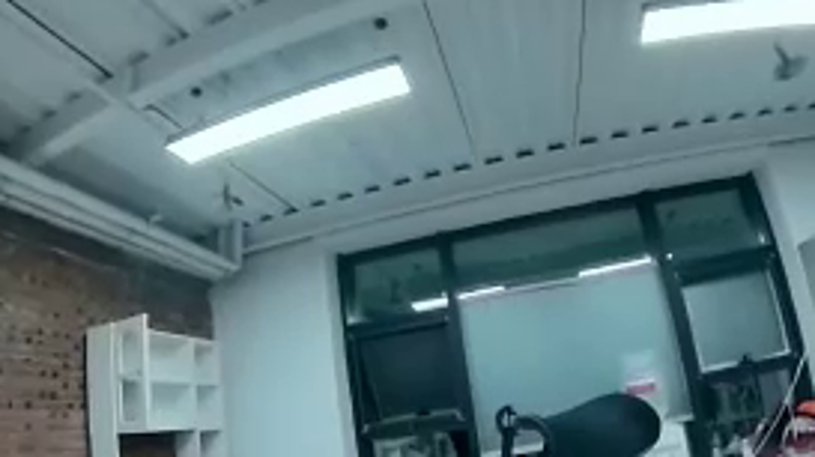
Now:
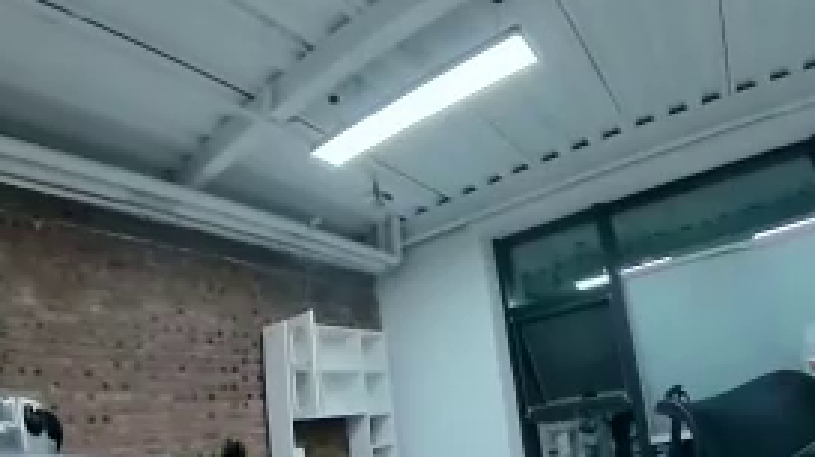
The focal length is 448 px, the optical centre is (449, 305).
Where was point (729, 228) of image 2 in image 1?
[558, 264]
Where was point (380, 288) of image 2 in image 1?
[215, 295]
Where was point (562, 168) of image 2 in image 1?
[412, 194]
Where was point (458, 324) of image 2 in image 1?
[295, 337]
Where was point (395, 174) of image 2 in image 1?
[247, 179]
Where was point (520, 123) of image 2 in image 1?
[379, 147]
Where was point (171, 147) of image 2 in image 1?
[10, 117]
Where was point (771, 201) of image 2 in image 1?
[598, 243]
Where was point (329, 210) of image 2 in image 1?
[171, 208]
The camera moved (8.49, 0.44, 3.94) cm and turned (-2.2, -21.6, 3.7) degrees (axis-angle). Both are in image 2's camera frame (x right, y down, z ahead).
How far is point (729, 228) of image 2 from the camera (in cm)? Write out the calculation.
In image 1: (558, 264)
Lens distortion: too large to triangulate
Depth by eye ~ 283.7 cm
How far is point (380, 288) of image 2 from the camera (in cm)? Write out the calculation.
In image 1: (215, 295)
Lens distortion: too large to triangulate
Depth by eye ~ 412.6 cm
